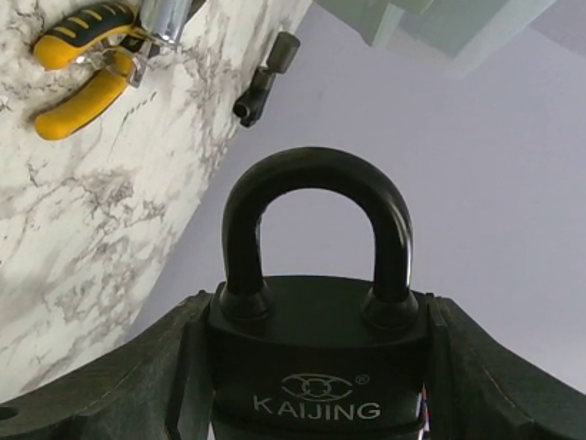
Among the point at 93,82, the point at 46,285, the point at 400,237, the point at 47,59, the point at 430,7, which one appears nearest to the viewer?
the point at 400,237

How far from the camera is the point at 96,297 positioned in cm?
52.1

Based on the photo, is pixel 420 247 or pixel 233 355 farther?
pixel 420 247

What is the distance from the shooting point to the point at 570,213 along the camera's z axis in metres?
0.799

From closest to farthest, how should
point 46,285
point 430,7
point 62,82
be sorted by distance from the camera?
point 62,82, point 46,285, point 430,7

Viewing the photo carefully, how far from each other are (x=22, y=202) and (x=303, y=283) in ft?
0.689

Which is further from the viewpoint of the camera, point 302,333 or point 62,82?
point 62,82

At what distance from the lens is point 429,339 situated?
0.410 feet

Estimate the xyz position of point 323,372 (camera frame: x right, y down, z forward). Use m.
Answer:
(0.007, 0.034, 0.122)

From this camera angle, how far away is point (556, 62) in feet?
2.684

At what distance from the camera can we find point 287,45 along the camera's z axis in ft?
2.114

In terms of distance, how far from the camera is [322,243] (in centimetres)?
78.7

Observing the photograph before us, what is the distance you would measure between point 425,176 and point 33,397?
75.6cm

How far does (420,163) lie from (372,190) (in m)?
0.709

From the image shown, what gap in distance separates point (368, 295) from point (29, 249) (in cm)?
26.3

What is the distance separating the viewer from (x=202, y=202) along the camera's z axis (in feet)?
2.556

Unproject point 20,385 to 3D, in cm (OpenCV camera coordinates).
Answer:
(-20.6, 12.6, 44.1)

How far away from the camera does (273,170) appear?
0.116 metres

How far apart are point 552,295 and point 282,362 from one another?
0.774m

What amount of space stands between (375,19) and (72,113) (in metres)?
0.342

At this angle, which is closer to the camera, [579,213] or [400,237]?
[400,237]

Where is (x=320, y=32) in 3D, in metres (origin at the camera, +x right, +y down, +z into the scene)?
(0.041, -0.269, 0.810)

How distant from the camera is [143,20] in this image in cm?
27.1
